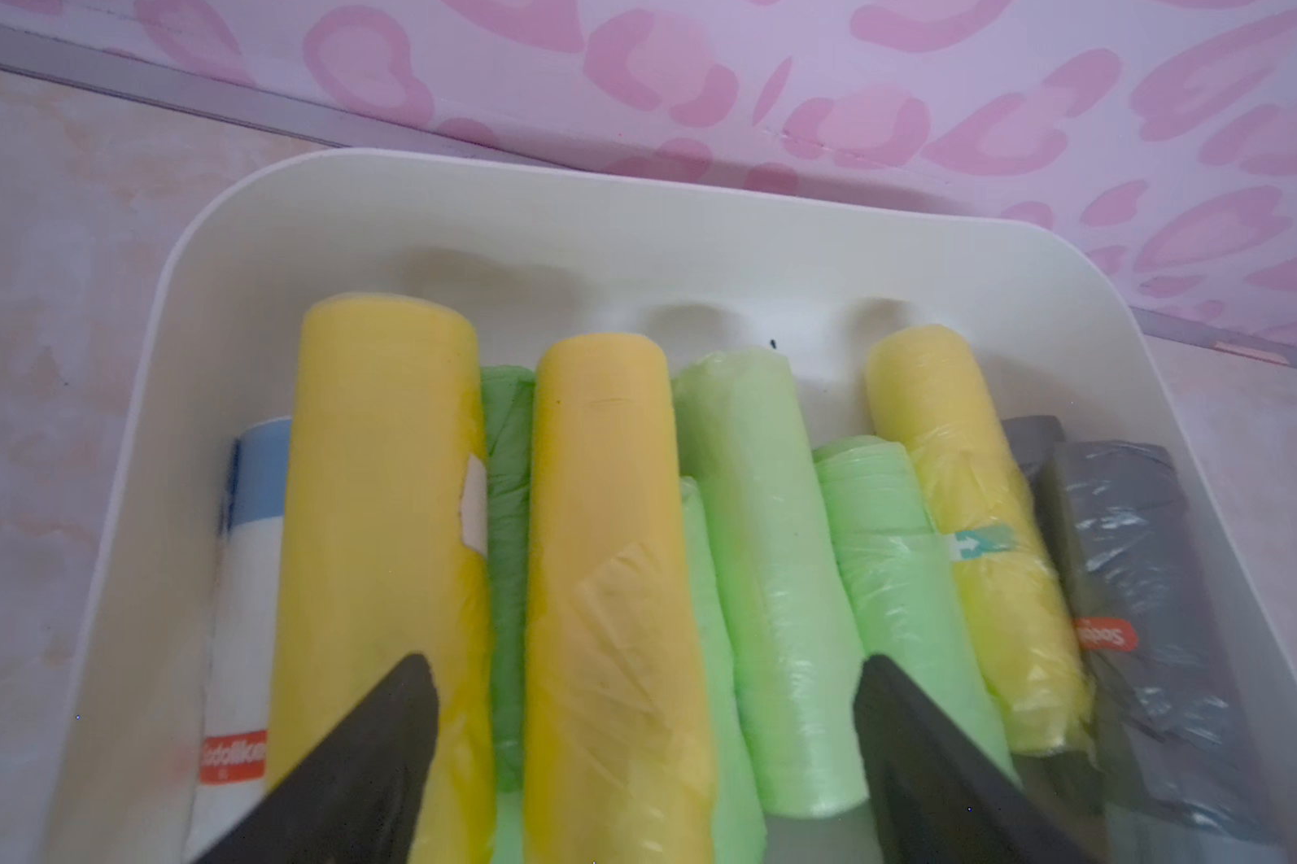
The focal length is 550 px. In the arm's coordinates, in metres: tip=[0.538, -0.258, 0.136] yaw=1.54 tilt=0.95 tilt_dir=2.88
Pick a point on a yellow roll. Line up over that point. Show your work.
Yellow roll: at (615, 566)
Going straight down, the gripper lands at: (597, 674)
Offset right in the image ≈ 0.004 m
Offset up in the image ≈ 0.023 m
Image right, in the arm's axes = (cos(yaw), sin(yaw)) = (cos(1.54), sin(1.54)) = (0.031, 1.000)
Image up, in the arm's axes = (-sin(yaw), cos(yaw)) = (-1.000, 0.031)
Move = offset right × image right + offset up × image up = 0.004 × (0.031, 1.000) + 0.023 × (-1.000, 0.031) = (-0.023, 0.005) m
New position = tip + move = (0.538, -0.258) + (-0.023, 0.005) = (0.515, -0.253) m
Length of the move = √((-0.023)² + 0.005²) = 0.024 m
Already lined up (within 0.02 m)? 0.024 ≥ 0.02, so no
